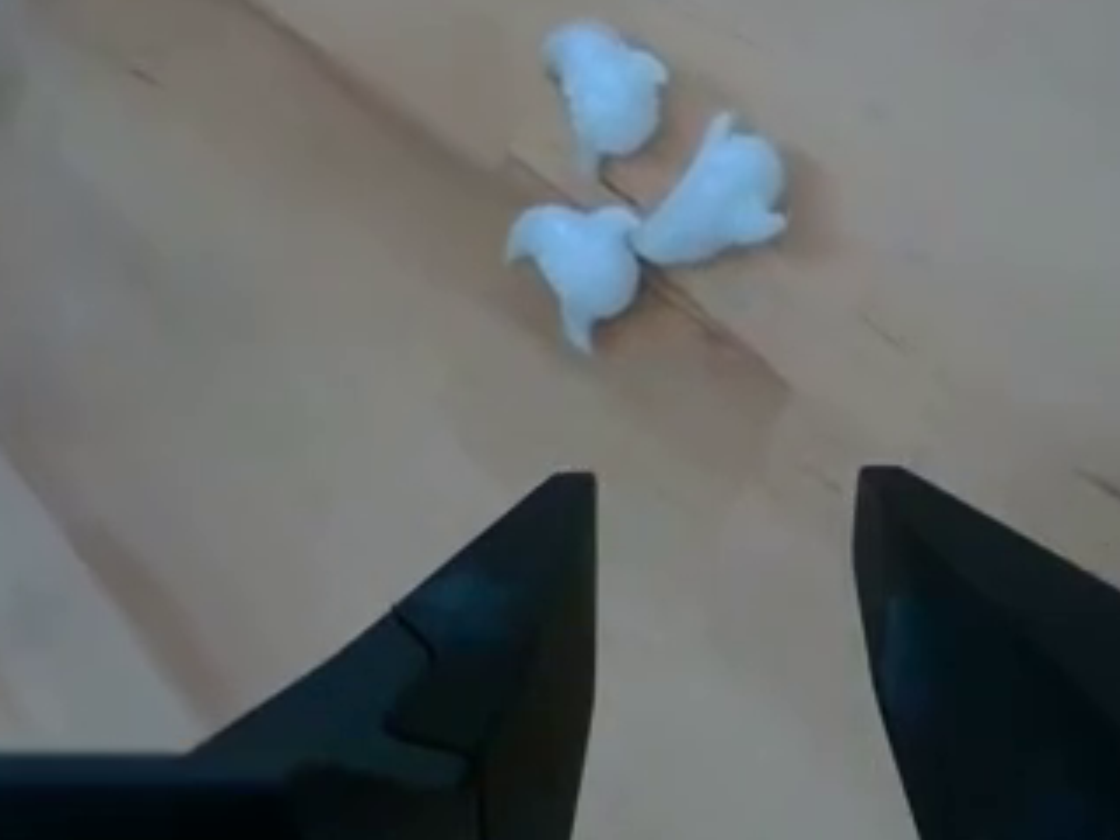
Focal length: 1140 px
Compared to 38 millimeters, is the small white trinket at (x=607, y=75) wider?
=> no
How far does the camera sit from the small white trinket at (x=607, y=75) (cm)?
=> 18.8 centimeters
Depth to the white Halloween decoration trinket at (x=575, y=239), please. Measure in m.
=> 0.188 meters
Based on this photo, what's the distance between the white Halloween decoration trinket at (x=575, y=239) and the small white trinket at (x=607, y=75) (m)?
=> 0.028 meters
